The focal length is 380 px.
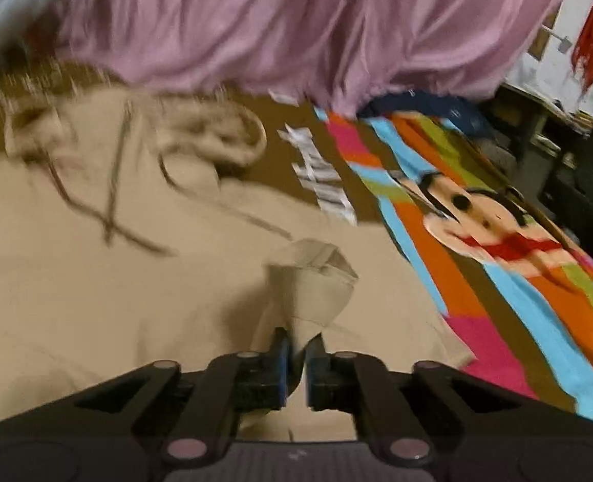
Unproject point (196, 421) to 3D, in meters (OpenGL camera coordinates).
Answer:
(-0.020, -0.036, -0.068)

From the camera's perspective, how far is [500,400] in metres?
0.07

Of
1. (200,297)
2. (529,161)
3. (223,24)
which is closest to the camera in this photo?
(200,297)

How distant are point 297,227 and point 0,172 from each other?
27.4 cm

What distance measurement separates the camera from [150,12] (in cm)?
85.4

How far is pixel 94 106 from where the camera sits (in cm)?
32.6

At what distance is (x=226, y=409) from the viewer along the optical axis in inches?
2.96

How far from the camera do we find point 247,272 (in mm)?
270

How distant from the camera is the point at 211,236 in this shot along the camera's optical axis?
0.29m

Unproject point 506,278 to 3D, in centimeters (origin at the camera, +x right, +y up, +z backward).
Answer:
(23.4, -4.2, -37.7)

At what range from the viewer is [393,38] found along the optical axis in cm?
91.9

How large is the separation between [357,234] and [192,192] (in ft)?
0.52

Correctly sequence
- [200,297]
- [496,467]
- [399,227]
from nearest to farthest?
[496,467], [200,297], [399,227]

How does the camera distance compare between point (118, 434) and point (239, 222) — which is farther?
point (239, 222)

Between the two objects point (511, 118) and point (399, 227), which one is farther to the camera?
point (511, 118)

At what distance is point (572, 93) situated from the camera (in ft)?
4.98

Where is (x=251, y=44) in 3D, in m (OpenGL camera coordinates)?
(-0.106, 0.457, -0.799)

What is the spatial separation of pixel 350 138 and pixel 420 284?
38.8cm

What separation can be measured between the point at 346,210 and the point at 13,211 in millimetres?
315

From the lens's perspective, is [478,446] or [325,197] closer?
[478,446]

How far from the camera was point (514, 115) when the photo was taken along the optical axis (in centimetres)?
111.4

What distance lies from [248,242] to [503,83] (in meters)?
1.30

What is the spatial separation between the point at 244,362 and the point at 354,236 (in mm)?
263
